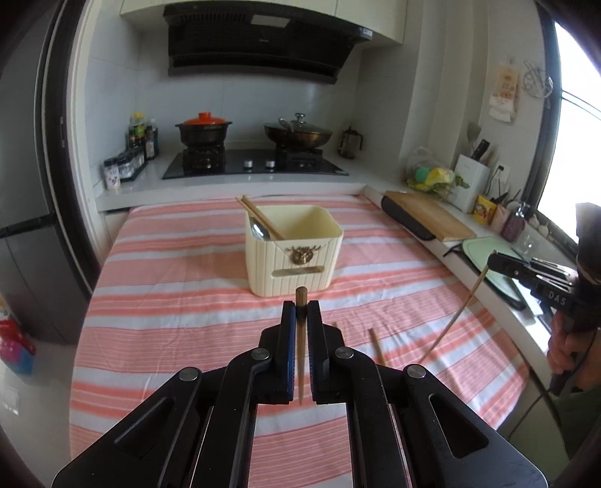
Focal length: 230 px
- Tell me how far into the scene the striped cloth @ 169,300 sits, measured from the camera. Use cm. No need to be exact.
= 37
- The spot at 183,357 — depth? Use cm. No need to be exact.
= 29
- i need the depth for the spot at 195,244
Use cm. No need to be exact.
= 51
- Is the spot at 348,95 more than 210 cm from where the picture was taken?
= No
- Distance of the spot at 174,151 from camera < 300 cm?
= Yes
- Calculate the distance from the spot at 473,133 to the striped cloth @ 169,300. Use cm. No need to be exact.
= 134
